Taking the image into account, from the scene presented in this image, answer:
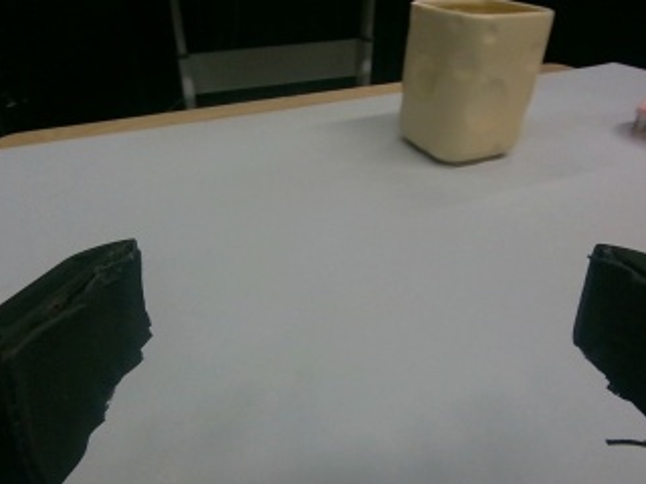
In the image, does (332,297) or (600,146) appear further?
(600,146)

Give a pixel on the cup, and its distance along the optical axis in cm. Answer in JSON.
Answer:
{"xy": [471, 85], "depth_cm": 31.4}

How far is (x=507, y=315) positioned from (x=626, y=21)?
1.212 meters

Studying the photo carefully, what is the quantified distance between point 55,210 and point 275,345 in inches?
7.70

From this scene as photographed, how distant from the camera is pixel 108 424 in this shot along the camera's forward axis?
169 mm

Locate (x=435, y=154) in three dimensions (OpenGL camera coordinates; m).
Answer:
(0.091, 0.071, -0.357)

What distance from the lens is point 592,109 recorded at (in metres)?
0.477

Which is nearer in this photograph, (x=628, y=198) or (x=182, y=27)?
(x=628, y=198)

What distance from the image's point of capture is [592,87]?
1.773 ft

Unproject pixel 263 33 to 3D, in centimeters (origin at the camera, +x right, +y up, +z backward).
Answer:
(-23.8, 83.1, -173.8)

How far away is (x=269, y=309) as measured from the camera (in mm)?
222

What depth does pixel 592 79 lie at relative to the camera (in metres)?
0.573

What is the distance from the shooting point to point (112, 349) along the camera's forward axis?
0.078m

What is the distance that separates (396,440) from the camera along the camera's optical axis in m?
0.166

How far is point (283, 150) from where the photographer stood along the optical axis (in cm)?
37.9

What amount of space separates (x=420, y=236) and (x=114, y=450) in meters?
0.197

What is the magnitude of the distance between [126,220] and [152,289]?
76mm

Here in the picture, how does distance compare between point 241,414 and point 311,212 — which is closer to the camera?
point 241,414
